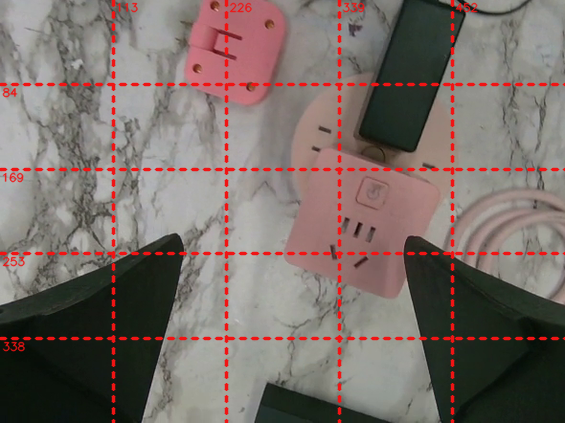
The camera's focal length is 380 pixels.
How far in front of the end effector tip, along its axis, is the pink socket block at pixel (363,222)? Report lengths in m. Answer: 0.022 m
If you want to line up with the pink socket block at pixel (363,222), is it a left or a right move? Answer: Right
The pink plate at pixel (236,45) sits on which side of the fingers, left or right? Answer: Left
